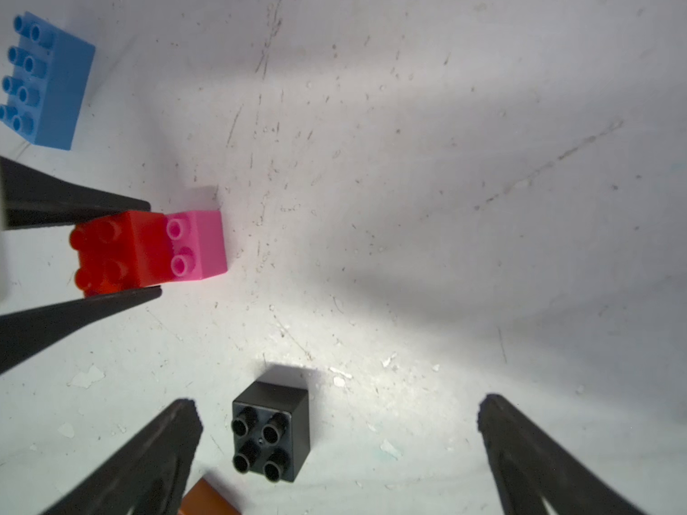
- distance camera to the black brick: 13.3 centimetres.
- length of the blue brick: 6.3 centimetres.
